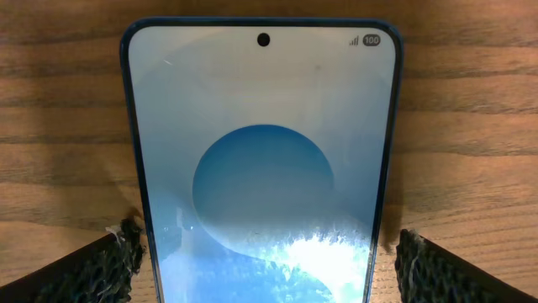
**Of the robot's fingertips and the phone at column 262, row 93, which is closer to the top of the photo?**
the phone at column 262, row 93

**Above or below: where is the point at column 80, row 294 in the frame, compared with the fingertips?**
below

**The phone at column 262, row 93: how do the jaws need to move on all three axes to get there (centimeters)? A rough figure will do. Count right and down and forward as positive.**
0, -5, 0

